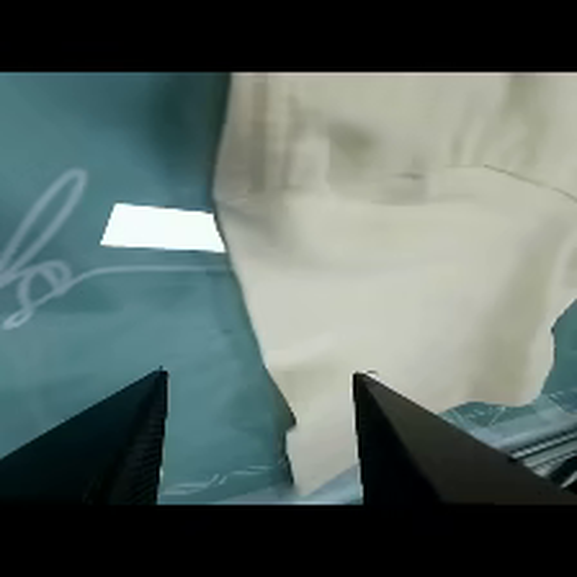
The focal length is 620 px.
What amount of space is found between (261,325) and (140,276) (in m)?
0.057

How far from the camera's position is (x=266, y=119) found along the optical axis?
0.161 metres

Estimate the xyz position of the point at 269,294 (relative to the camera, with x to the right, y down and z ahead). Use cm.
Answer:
(0.0, -0.1, 21.0)

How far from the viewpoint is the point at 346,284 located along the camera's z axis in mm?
229

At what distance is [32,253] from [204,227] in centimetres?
4.7

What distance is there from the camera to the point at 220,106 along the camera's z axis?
0.152 metres

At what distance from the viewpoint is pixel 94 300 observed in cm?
17.4

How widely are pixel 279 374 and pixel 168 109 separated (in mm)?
129

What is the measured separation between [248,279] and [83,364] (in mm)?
58

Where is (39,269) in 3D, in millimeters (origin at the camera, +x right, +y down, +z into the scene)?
(-59, -8, 159)

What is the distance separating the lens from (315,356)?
0.829 feet

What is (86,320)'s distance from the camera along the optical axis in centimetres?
17.8

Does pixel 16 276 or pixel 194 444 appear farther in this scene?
pixel 194 444

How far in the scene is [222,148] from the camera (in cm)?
16.1

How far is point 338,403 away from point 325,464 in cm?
5.9

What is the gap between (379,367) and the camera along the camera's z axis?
11.29 inches

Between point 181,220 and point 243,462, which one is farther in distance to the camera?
point 243,462

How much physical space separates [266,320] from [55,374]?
0.073 metres

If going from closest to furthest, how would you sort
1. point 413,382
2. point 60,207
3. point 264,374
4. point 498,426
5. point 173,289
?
point 60,207 < point 173,289 < point 264,374 < point 413,382 < point 498,426

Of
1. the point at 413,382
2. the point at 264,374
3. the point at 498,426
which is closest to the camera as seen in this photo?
the point at 264,374

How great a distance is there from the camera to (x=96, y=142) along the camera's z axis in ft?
0.468

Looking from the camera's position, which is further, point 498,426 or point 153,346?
point 498,426

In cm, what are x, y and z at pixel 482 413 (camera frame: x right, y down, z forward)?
(14.5, 7.8, 41.8)
